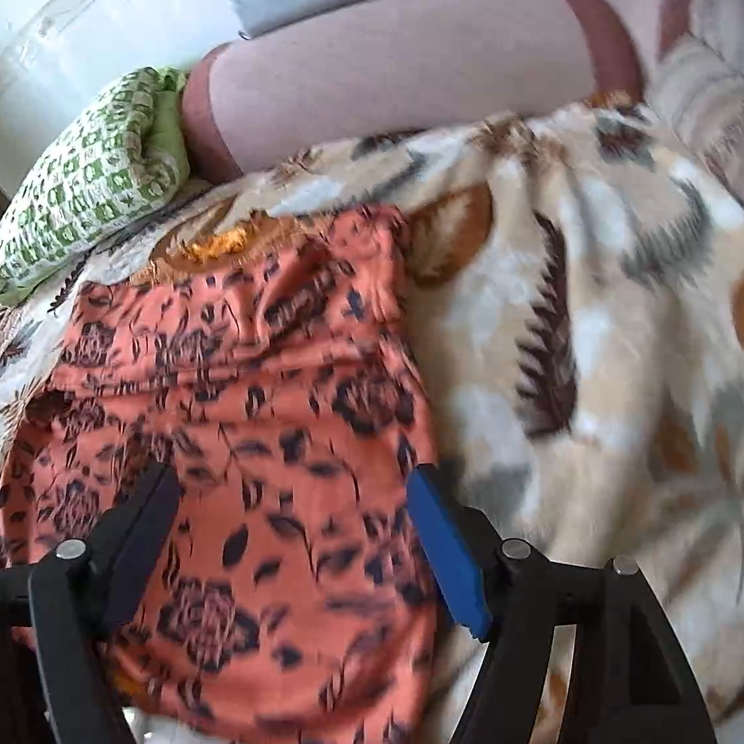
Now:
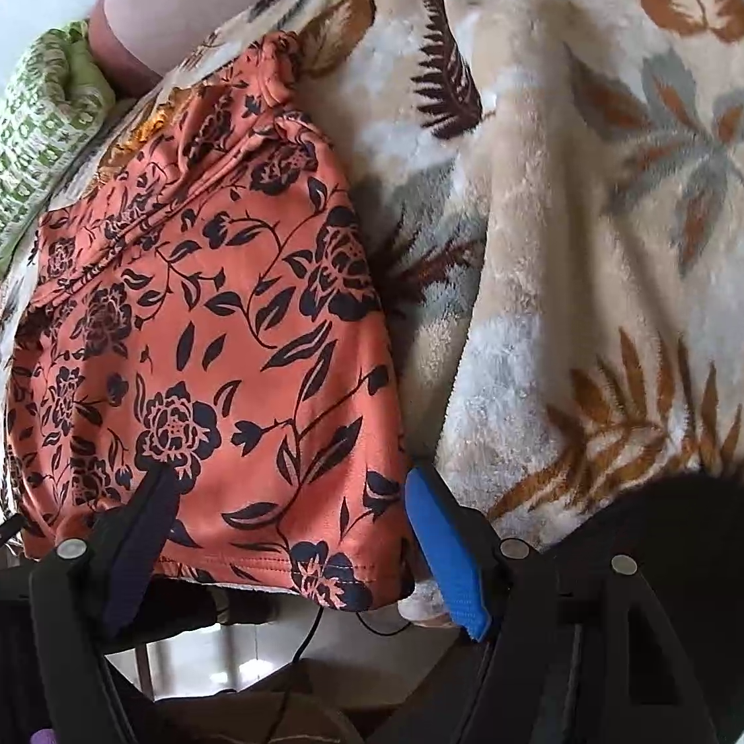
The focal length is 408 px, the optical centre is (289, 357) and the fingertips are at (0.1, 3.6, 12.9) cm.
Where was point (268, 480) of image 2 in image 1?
[306, 705]
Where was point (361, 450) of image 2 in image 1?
[389, 703]
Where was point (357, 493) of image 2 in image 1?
[376, 730]
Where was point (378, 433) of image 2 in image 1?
[409, 698]
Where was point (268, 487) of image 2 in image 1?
[304, 710]
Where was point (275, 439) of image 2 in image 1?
[319, 674]
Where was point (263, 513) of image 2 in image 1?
[291, 722]
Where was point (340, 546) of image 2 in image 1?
out of view
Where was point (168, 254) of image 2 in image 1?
[232, 440]
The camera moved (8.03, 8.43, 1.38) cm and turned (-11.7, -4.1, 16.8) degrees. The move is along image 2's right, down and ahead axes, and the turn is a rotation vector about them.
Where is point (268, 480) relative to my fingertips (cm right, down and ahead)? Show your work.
Same point in image 1: (306, 705)
Lens distortion: too large to triangulate
Estimated depth ≈ 18.0 cm
Right of the camera ≈ -0.9 cm
Down from the camera ≈ 5.6 cm
From the fingertips = (right, down, depth) - fingertips = (-0.9, 5.6, 18.0) - (0.1, 3.6, 12.9) = (-1.0, 2.0, 5.1) cm
Between the fingers? no
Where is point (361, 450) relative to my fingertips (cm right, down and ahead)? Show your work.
Same point in image 1: (389, 703)
Lens distortion: too large to triangulate
Estimated depth ≈ 15.6 cm
Right of the camera ≈ 2.9 cm
Down from the camera ≈ 3.7 cm
From the fingertips = (right, down, depth) - fingertips = (2.9, 3.7, 15.6) - (0.1, 3.6, 12.9) = (2.8, 0.1, 2.7) cm
Between the fingers? no
